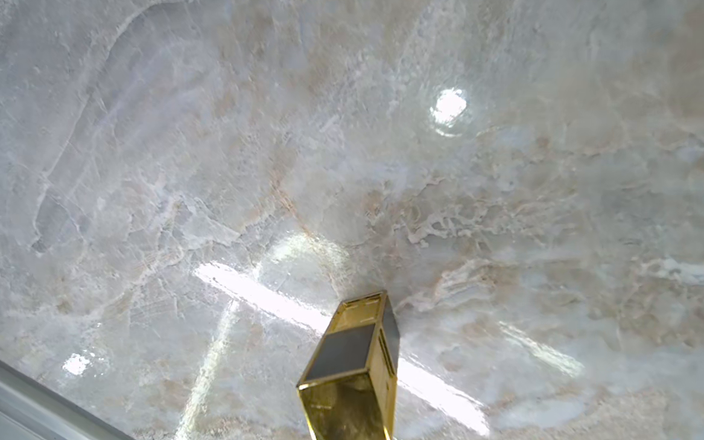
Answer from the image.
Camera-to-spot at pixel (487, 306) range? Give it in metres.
0.176 meters

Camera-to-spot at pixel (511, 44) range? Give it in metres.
0.165 meters

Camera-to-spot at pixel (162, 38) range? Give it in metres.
0.186 meters

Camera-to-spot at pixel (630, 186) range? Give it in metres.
0.163 meters

